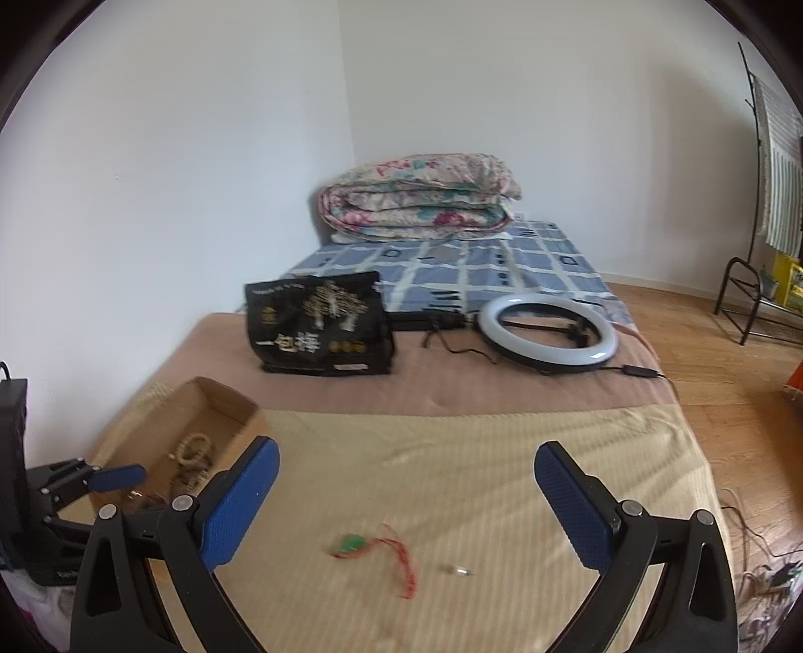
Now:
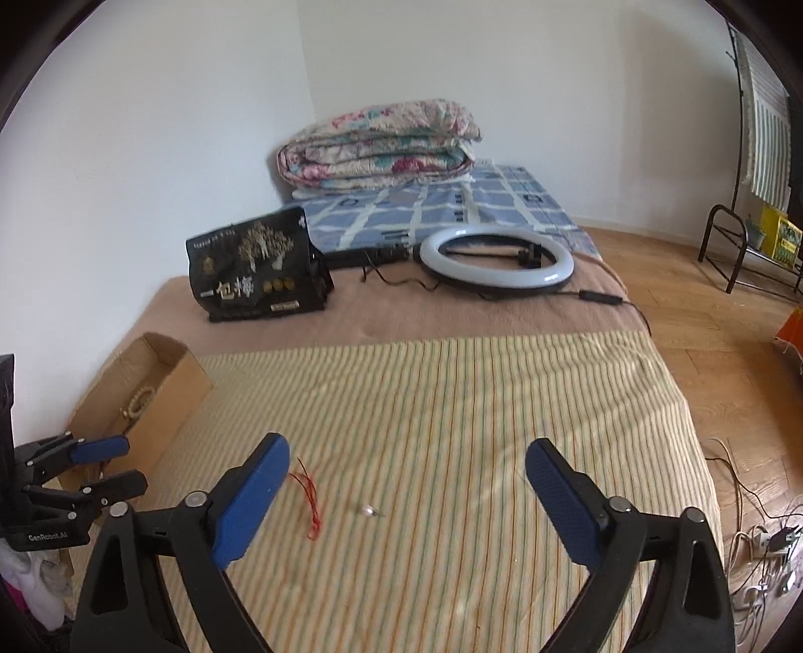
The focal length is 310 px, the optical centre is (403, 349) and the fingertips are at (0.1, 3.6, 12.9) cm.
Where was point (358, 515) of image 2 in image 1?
[450, 576]
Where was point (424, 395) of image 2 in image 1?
[501, 467]
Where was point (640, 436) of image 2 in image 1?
[673, 497]
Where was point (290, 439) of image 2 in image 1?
[375, 503]
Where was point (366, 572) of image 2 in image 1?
[458, 623]
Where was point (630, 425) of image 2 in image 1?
[665, 489]
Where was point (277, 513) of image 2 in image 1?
[369, 575]
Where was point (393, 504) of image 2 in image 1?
[481, 565]
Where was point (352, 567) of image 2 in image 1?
[445, 620]
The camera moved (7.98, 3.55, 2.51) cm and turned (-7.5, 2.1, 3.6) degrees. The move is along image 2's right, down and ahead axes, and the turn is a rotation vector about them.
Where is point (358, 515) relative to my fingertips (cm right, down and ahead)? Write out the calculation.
Same point in image 1: (450, 576)
Lens distortion: too large to triangulate
Depth ≈ 21.8 cm
Right of the camera ≈ -3.5 cm
Down from the camera ≈ 13.2 cm
From the fingertips = (right, down, depth) − fingertips = (-3.5, 13.2, 21.8) − (0.1, 3.6, 12.9) = (-3.6, 9.6, 8.9) cm
Between the fingers? no
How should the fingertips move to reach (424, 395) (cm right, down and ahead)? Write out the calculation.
Same point in image 1: (501, 467)
Lens distortion: too large to triangulate
Depth ≈ 29.7 cm
Right of the camera = (x − centre x) × depth ÷ focal length = (424 − 403) × 29.7 ÷ 310 = 2.0 cm
Down from the camera = (y − centre y) × depth ÷ focal length = (395 − 349) × 29.7 ÷ 310 = 4.4 cm
From the fingertips = (right, down, depth) − fingertips = (2.0, 4.4, 29.7) − (0.1, 3.6, 12.9) = (1.9, 0.8, 16.8) cm
Between the fingers? no
